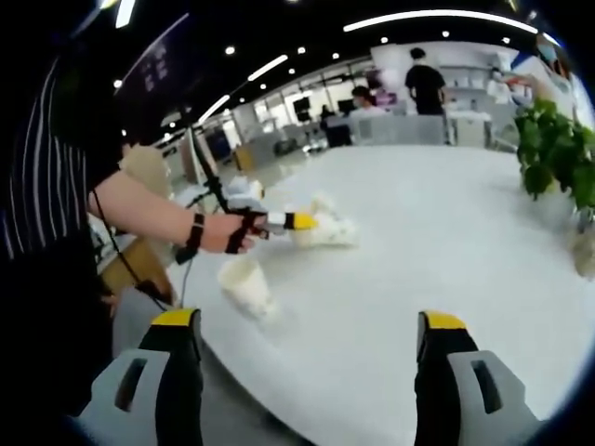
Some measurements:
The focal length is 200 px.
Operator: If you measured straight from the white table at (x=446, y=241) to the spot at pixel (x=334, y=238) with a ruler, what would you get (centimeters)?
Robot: Roughly 24.2 cm
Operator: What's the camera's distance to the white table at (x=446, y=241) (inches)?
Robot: Roughly 12.8 in
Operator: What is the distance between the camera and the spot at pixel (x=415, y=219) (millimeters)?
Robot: Roughly 414 mm
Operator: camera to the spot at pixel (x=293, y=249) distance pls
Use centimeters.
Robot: Roughly 46.2 cm
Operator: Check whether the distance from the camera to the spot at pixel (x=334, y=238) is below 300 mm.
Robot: No
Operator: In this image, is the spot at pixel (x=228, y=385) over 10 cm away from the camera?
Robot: Yes
